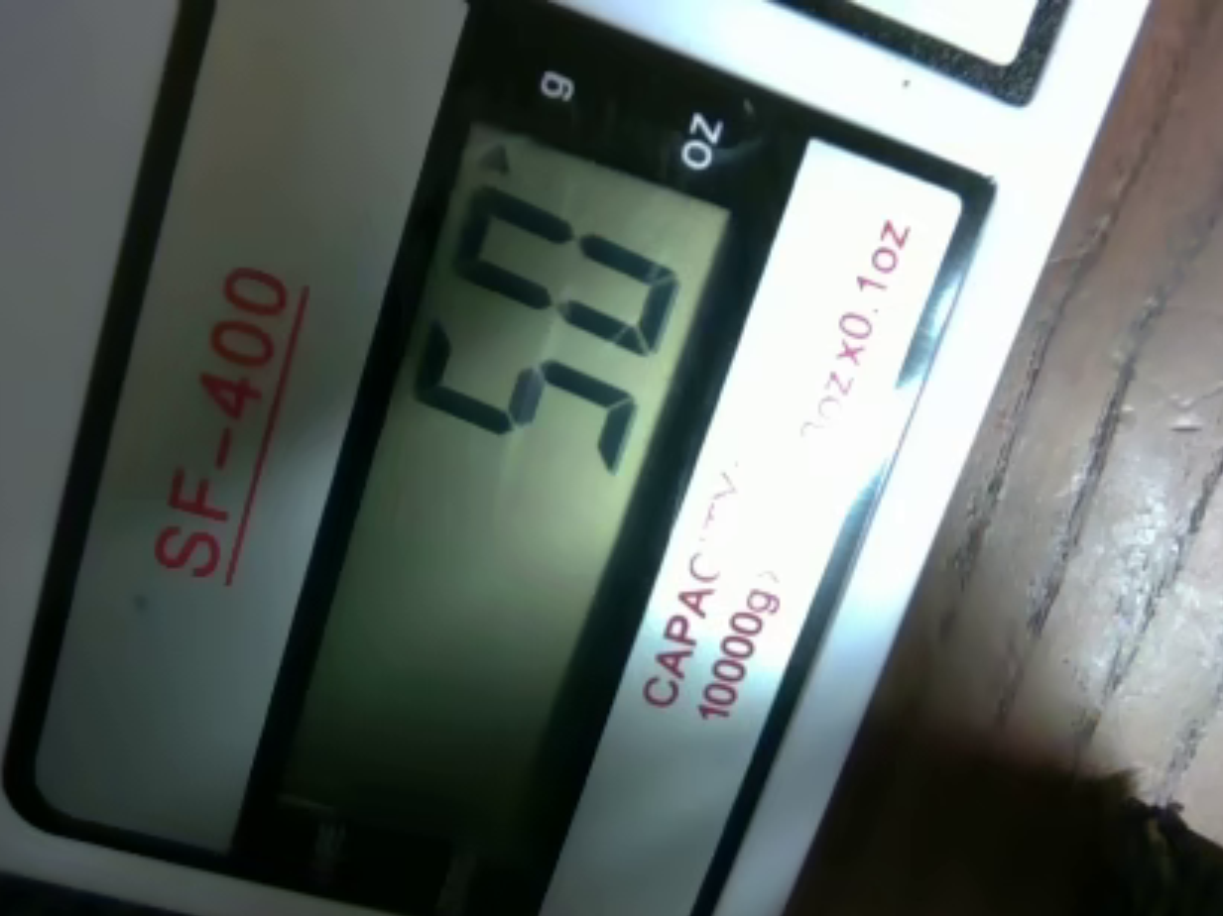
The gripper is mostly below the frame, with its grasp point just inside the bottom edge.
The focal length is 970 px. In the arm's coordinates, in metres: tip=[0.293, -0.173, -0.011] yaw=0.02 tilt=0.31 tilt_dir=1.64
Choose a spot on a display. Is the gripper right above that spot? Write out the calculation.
Display: at (572, 257)
Going straight down, the gripper lands at: (638, 878)
Offset right in the image ≈ -0.005 m
Offset up in the image ≈ 0.057 m
Image right, in the arm's axes = (cos(yaw), sin(yaw)) = (cos(0.02), sin(0.02)) = (1.000, 0.020)
Image up, in the arm's axes = (-sin(yaw), cos(yaw)) = (-0.020, 1.000)
Move = offset right * image right + offset up * image up = -0.005 * (1.000, 0.020) + 0.057 * (-0.020, 1.000) = (-0.006, 0.057) m
New position = tip + move = (0.293, -0.173) + (-0.006, 0.057) = (0.287, -0.116) m
Length of the move = sqrt((-0.006)^2 + 0.057^2) = 0.057 m
Lined up (within 0.02 m)? 0.057 >= 0.02, so no
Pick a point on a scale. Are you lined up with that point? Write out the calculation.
Scale: at (349, 370)
Going straight down, the gripper lands at: (638, 878)
Offset right in the image ≈ -0.020 m
Offset up in the image ≈ 0.048 m
Image right, in the arm's axes = (cos(yaw), sin(yaw)) = (cos(0.02), sin(0.02)) = (1.000, 0.020)
Image up, in the arm's axes = (-sin(yaw), cos(yaw)) = (-0.020, 1.000)
Move = offset right * image right + offset up * image up = -0.020 * (1.000, 0.020) + 0.048 * (-0.020, 1.000) = (-0.021, 0.048) m
New position = tip + move = (0.293, -0.173) + (-0.021, 0.048) = (0.272, -0.125) m
Length of the move = sqrt((-0.021)^2 + 0.048^2) = 0.052 m
Lined up (within 0.02 m)? 0.052 >= 0.02, so no
